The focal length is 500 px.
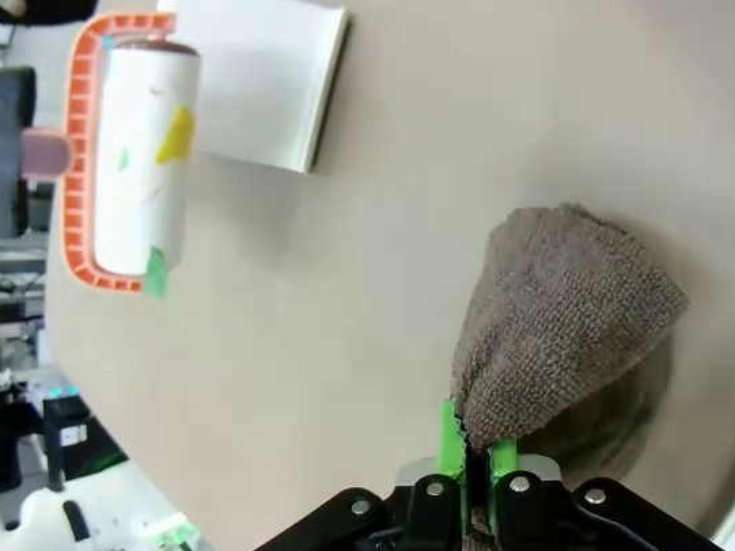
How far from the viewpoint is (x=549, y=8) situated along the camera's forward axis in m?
0.214

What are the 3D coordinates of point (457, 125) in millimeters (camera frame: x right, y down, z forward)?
(46, -78, 247)

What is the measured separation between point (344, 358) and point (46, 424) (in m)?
1.920

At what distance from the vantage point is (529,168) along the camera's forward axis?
0.226 metres

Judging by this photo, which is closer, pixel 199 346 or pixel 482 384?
pixel 482 384

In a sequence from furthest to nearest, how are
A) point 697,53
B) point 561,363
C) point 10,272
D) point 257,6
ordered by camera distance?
point 10,272 > point 257,6 > point 697,53 > point 561,363

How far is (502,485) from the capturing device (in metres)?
0.096

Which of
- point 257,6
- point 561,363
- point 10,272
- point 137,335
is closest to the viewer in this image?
point 561,363

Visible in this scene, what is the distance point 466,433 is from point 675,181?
0.499 ft

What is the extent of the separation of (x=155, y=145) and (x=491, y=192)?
15.7cm

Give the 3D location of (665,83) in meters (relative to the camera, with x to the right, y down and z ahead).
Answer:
(0.134, -0.088, 0.185)

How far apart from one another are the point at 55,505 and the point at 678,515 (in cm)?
64.2

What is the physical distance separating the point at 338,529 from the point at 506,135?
0.201m

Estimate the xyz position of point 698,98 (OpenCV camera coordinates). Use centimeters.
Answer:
(14.7, -8.0, 17.7)

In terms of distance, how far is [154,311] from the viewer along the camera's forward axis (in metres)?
0.420

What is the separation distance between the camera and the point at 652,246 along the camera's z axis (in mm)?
193

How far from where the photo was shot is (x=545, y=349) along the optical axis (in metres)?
0.120

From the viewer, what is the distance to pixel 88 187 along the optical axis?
0.197 meters

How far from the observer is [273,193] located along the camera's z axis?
325 millimetres

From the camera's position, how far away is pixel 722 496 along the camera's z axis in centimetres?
17.1

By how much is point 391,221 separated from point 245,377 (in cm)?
16.4

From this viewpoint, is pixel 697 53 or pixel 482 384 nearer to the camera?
pixel 482 384

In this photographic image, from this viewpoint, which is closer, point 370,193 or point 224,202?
point 370,193
